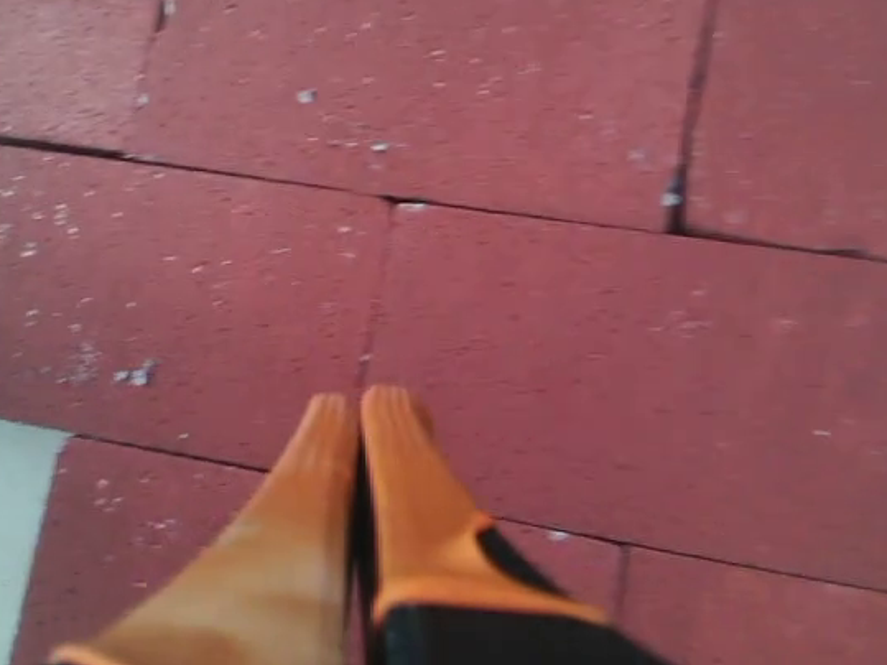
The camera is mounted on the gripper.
lateral correction for the brick near column 507, row 74: right
TCP to the brick near column 507, row 74 along tool axis: 24.7 cm
